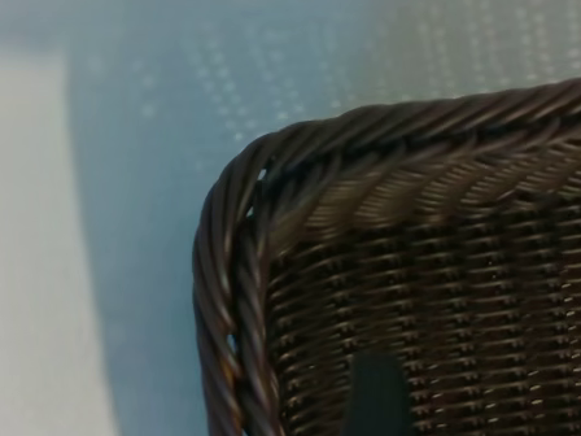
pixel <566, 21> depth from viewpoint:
0.286 m
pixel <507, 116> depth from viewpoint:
0.188 m
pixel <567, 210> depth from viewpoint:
0.274 m
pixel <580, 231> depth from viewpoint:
0.276 m
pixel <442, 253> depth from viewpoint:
0.264 m
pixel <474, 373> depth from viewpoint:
0.273 m
